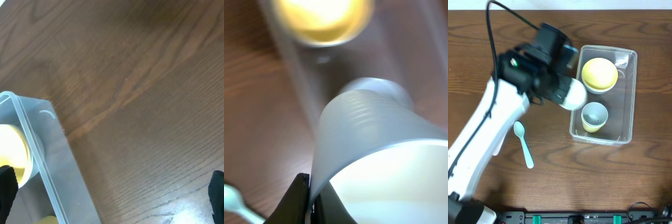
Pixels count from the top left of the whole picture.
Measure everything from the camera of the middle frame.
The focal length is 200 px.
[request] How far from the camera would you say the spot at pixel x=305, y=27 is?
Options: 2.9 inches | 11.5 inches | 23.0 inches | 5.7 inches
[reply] 11.5 inches
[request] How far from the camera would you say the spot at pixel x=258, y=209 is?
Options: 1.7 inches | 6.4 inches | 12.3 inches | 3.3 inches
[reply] 12.3 inches
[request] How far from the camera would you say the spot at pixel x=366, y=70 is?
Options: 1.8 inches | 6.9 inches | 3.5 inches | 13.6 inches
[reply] 13.6 inches
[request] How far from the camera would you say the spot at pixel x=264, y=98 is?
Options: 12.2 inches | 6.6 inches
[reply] 12.2 inches
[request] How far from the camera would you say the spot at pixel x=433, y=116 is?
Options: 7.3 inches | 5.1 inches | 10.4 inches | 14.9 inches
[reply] 14.9 inches
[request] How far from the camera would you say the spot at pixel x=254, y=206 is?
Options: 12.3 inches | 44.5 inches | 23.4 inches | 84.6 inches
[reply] 12.3 inches
